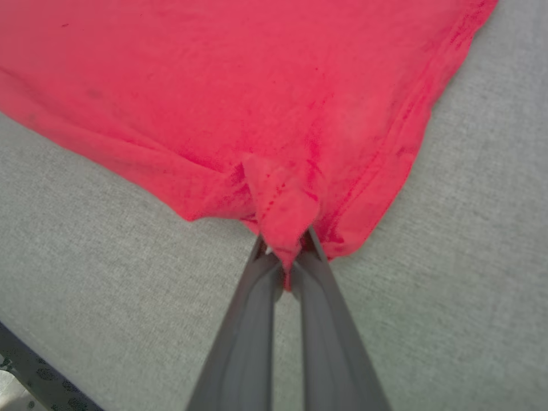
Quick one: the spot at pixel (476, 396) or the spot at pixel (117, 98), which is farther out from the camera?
The spot at pixel (117, 98).

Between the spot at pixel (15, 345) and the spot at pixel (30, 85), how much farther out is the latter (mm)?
Roughly 27mm.

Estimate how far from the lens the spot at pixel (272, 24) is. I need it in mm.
Roughly 170mm.

